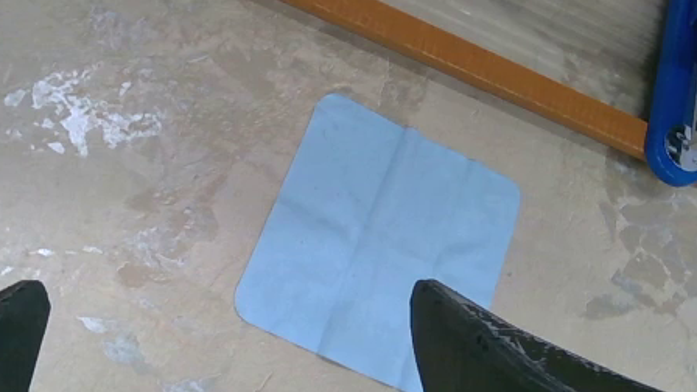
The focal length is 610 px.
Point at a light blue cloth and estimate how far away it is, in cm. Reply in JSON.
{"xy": [385, 235], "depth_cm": 33.1}
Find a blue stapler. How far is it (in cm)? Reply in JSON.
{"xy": [696, 78], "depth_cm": 35.3}
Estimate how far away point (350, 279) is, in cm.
32.3
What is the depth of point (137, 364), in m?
0.294
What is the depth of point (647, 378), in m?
0.350
